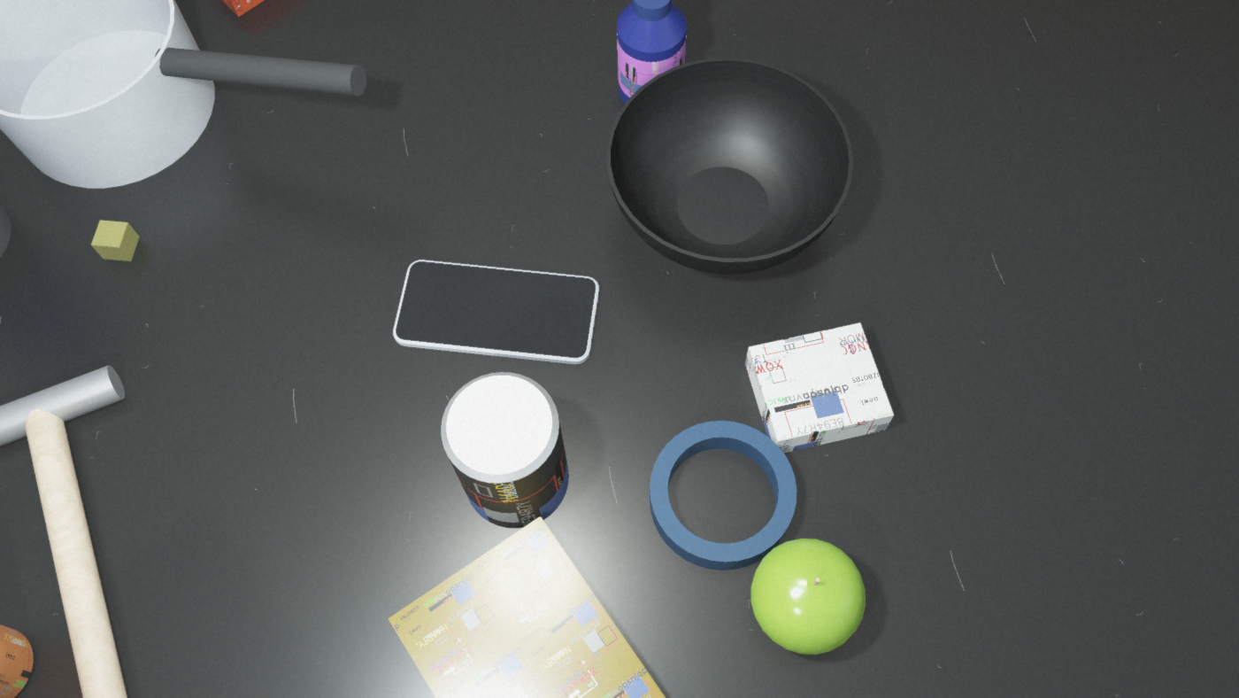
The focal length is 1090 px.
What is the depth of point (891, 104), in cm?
90.9
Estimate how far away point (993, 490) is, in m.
0.766
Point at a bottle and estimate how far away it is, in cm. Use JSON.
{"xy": [648, 42], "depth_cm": 83.5}
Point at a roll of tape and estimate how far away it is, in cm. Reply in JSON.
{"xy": [742, 445], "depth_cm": 76.5}
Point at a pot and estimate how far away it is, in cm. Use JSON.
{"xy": [104, 59], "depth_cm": 93.9}
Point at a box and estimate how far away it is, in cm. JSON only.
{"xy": [818, 388], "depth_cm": 76.8}
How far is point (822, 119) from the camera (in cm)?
83.4
